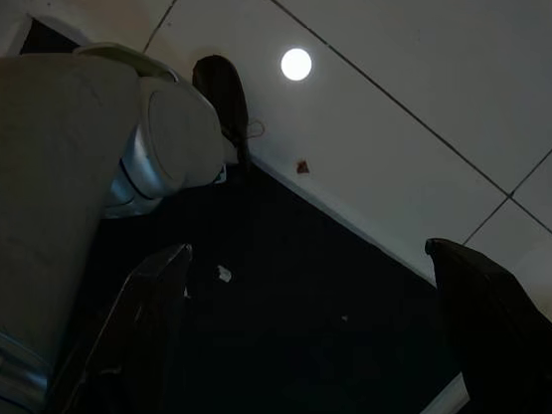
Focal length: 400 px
The surface at (380, 189) appears at a camera distance of 64.4 cm.
Behind the surface at (342, 6), at a greater camera distance, sits the surface at (231, 308), by 9.9 cm.
The vector from the surface at (82, 120) to the surface at (380, 189) has a length of 53.7 cm.
The depth of the surface at (210, 120) is 34.0 cm.
